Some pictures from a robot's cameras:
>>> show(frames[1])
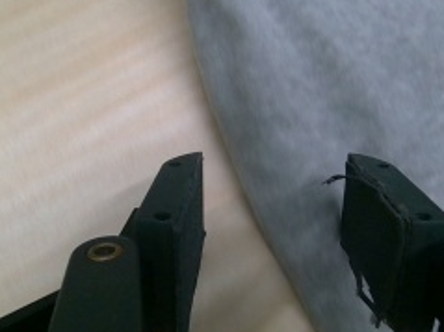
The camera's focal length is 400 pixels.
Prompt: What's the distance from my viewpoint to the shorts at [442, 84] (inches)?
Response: Looks like 4.8in.

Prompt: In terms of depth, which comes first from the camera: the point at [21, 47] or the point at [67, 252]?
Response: That would be the point at [67, 252].

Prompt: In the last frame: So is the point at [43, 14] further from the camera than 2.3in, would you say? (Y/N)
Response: Y

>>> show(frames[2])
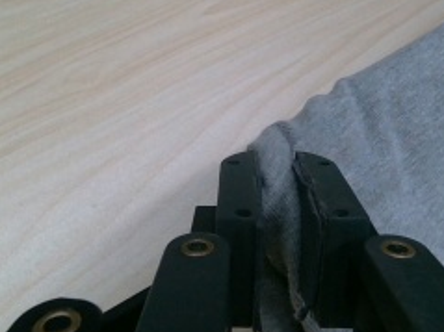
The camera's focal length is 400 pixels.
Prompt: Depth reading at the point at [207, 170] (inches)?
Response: It's 7.3in away.

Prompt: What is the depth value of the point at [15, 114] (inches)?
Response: 7.5in or so.

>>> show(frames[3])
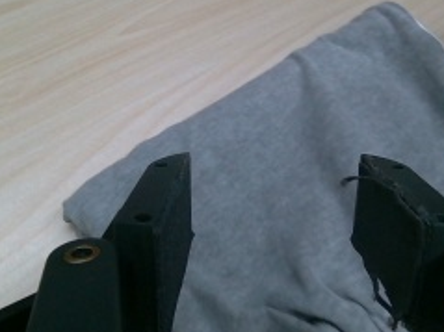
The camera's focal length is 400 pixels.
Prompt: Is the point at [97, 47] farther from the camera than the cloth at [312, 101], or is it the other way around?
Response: The point at [97, 47], by depth.

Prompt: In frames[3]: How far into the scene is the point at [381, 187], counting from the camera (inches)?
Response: The point at [381, 187] sits about 3.5in away.

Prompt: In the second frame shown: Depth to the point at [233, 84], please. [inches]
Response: It's roughly 8.2in from the lens.

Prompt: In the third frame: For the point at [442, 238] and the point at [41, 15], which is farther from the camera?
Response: The point at [41, 15], I'd say.

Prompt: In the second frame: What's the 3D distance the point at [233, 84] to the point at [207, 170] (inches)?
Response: Estimated: 2.0in.

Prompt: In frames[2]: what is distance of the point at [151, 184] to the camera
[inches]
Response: It's 7.1in away.

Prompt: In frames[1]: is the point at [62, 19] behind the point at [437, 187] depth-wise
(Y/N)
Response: Y

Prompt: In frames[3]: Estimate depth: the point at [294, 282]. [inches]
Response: The depth is 6.6in.

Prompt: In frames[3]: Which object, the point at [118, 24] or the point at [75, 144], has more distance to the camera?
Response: It's the point at [118, 24].

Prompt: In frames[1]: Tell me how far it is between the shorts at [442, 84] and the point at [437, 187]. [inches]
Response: roughly 1.5in

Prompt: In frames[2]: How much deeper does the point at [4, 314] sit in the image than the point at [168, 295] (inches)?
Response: It's 3.6in deeper.

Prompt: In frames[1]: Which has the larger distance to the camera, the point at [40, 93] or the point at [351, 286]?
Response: That would be the point at [40, 93].

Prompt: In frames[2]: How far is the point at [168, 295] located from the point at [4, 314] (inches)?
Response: Approximately 4.8in.

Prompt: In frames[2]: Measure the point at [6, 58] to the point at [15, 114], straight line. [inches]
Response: I get 1.4in.

